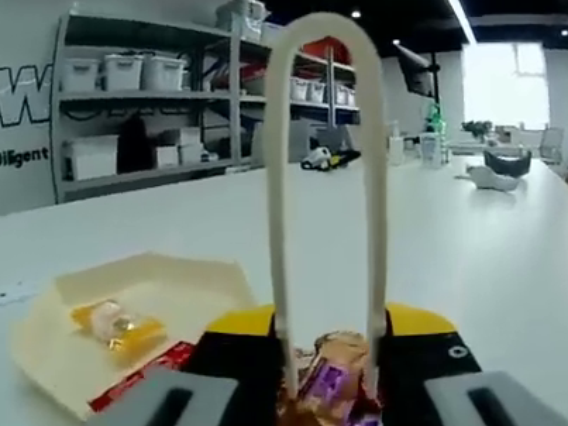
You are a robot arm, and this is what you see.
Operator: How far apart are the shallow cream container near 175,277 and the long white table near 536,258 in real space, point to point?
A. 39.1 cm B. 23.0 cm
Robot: A
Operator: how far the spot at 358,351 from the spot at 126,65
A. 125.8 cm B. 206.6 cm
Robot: B
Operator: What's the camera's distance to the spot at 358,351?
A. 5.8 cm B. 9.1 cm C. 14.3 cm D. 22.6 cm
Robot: C
